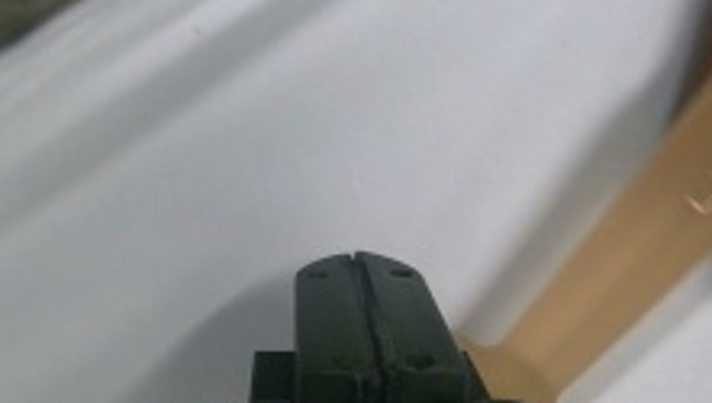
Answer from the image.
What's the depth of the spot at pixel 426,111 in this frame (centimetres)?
Approximately 13.4 centimetres.
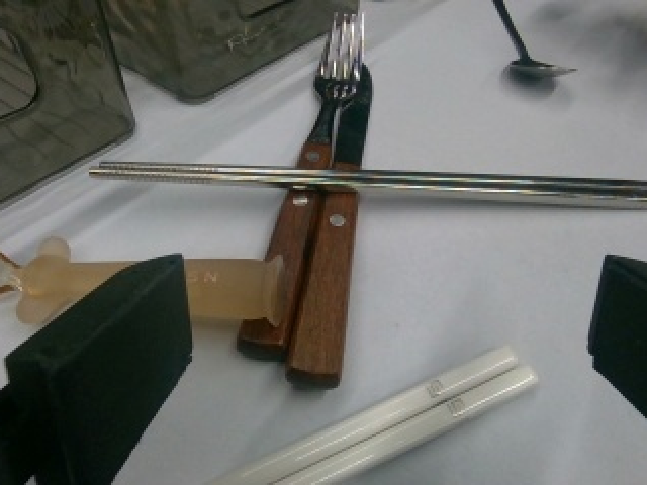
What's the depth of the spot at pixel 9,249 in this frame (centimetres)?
Approximately 16.1 centimetres.
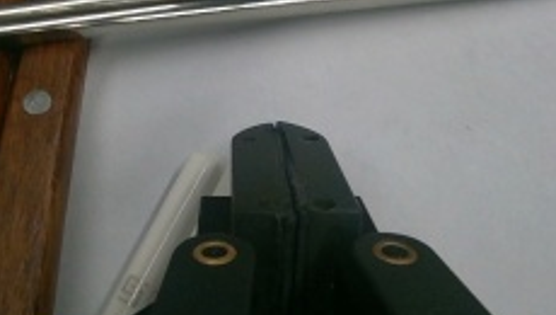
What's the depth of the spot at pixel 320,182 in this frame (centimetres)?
Approximately 8.4 centimetres.
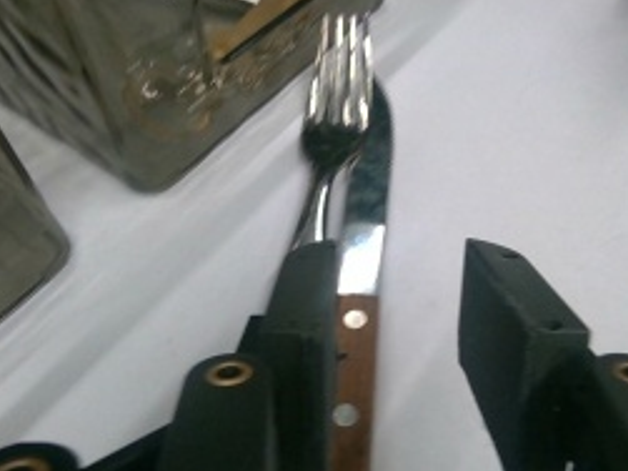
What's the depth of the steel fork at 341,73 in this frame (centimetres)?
Approximately 21.6 centimetres.
